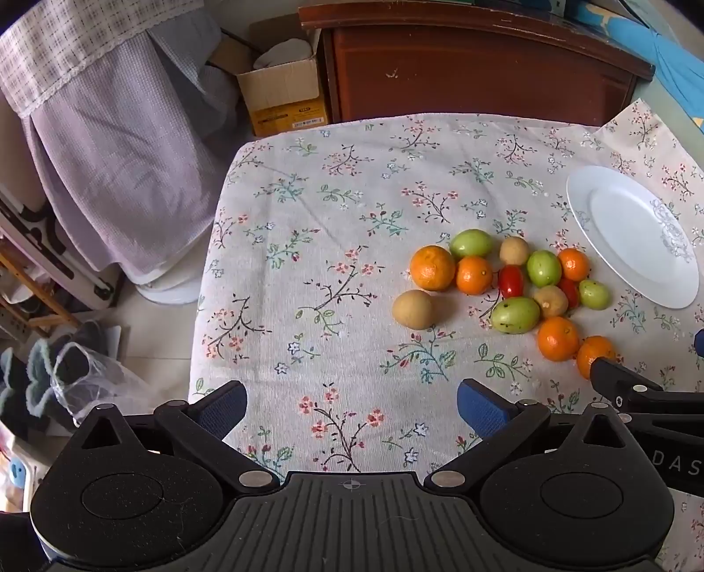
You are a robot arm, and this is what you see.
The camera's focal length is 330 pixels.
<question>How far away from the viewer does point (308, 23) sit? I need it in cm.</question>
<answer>24.9 centimeters</answer>
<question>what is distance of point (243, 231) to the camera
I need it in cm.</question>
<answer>29.0 centimeters</answer>
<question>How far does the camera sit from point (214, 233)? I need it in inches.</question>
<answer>11.8 inches</answer>
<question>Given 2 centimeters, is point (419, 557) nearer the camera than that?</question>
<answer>No</answer>
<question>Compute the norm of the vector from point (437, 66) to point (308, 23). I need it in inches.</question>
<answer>6.2 inches</answer>
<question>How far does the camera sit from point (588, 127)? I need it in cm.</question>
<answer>35.0 centimeters</answer>
